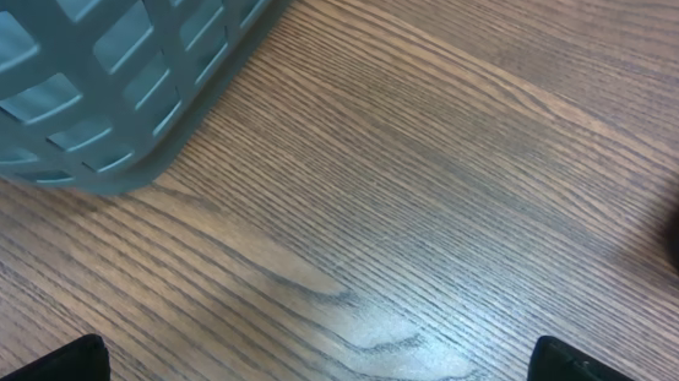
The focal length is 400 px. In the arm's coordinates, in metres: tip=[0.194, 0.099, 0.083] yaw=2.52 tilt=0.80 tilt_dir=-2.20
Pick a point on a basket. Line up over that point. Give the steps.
Basket: at (72, 82)
Going straight down, the gripper lands at: (306, 358)
Gap right in the image ≈ -0.069 m
Gap up in the image ≈ 0.072 m
Image right, in the arm's axes = (cos(yaw), sin(yaw)) = (cos(2.52), sin(2.52)) = (-0.813, 0.582)
Image up, in the arm's axes = (-sin(yaw), cos(yaw)) = (-0.582, -0.813)
Move = gap right * image right + gap up * image up = -0.069 * (-0.813, 0.582) + 0.072 * (-0.582, -0.813) = (0.014, -0.099) m
Goal = tip + move = (0.194, 0.099) + (0.014, -0.099) = (0.208, 0.000) m
Length of the move = sqrt(0.014^2 + (-0.099)^2) = 0.100 m
Lined up already (within 0.02 m)? 0.100 >= 0.02, so no
